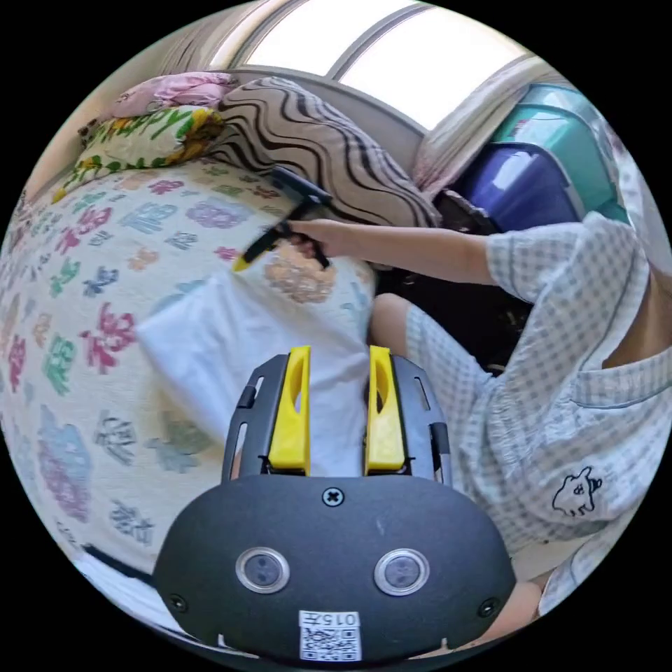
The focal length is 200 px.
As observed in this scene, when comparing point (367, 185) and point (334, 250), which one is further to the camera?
point (367, 185)

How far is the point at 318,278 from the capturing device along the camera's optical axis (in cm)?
49.6

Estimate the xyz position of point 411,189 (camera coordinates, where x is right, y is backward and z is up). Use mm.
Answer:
(265, -562, 565)

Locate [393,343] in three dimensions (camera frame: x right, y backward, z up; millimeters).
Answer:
(142, -512, -1)

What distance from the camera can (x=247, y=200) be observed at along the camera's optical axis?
1.719 ft

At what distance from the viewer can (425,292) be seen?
0.69 meters

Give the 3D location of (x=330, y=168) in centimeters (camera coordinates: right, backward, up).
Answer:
(-3.2, -48.3, 56.4)

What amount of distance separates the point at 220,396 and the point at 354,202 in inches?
25.69

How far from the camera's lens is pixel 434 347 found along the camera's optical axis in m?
0.46

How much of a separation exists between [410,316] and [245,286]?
1.351 feet

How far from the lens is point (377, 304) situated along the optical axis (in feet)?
1.85

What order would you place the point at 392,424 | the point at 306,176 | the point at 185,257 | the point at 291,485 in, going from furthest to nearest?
the point at 306,176, the point at 185,257, the point at 392,424, the point at 291,485

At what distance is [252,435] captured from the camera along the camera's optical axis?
0.07 m

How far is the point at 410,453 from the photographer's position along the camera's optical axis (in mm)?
62

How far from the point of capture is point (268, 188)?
0.63 m

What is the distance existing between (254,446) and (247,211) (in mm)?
672

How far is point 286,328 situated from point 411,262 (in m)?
0.27

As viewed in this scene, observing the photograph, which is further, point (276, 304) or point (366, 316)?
point (366, 316)

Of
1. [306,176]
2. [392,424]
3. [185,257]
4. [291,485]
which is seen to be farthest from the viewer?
[306,176]

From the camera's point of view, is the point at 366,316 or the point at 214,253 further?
the point at 366,316

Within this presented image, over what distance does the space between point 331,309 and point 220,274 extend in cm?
26.5

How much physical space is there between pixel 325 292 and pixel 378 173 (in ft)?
1.56

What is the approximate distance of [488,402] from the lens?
339 mm
